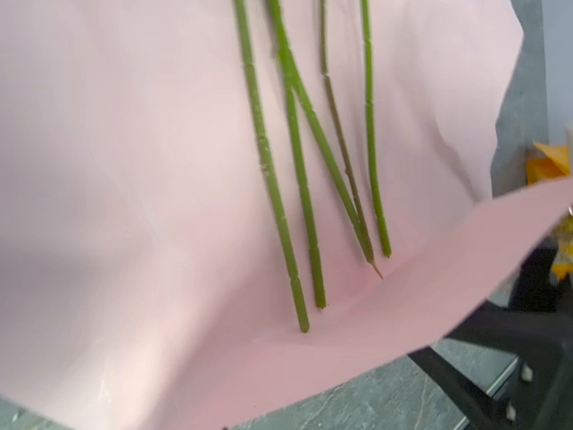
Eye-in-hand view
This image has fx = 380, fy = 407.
pixel (379, 188) vs pixel (263, 176) closest: pixel (263, 176)
pixel (375, 396)/pixel (37, 51) farther from lens: pixel (375, 396)
depth of pixel (325, 138) (inches): 9.5
pixel (324, 133) depth (from camera) (inches): 9.5
distance camera to pixel (86, 283) (inches): 5.9
